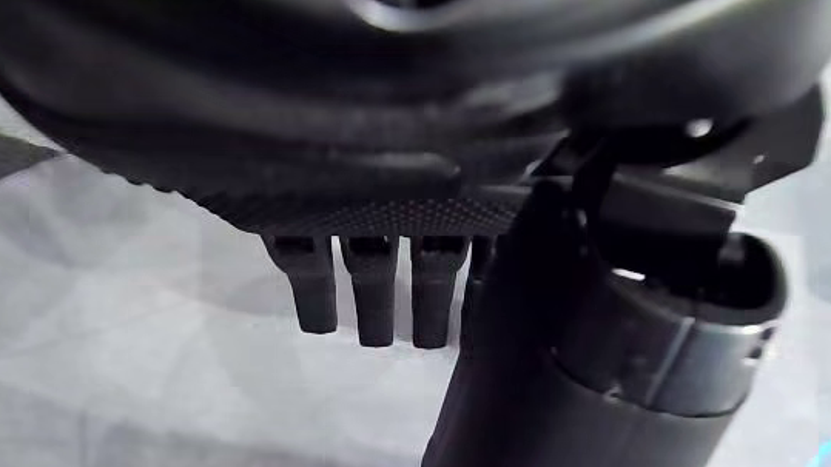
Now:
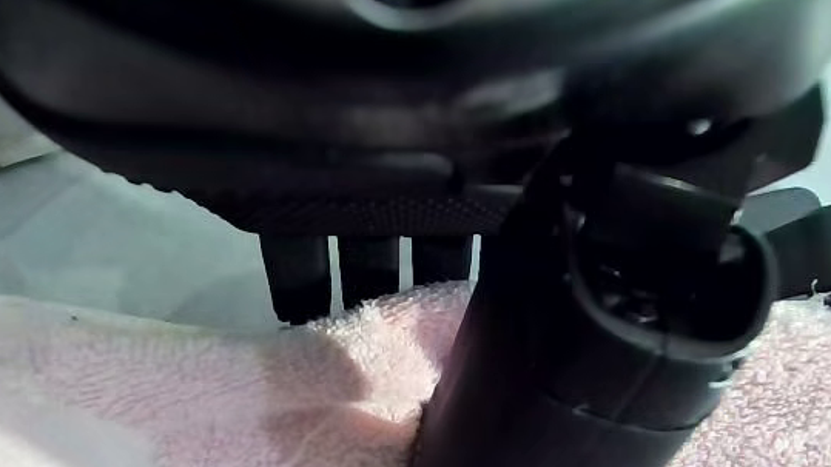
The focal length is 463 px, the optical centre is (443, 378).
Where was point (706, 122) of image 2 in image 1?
on the gripper
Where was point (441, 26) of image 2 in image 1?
on the gripper
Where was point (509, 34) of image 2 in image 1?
on the gripper
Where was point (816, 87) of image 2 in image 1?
on the gripper
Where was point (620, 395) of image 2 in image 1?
on the gripper
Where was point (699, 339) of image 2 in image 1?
on the gripper
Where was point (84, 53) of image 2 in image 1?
on the gripper
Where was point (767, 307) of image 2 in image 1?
on the gripper
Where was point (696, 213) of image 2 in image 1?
on the gripper
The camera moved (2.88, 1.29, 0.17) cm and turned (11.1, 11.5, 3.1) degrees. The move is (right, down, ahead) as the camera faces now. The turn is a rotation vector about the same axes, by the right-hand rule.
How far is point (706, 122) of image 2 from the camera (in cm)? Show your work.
Match in image 1: it moves with the camera, so can't triangulate
Estimated depth ~ 5.0 cm
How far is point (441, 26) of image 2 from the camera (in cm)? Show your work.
Match in image 1: it moves with the camera, so can't triangulate
Estimated depth ~ 4.1 cm
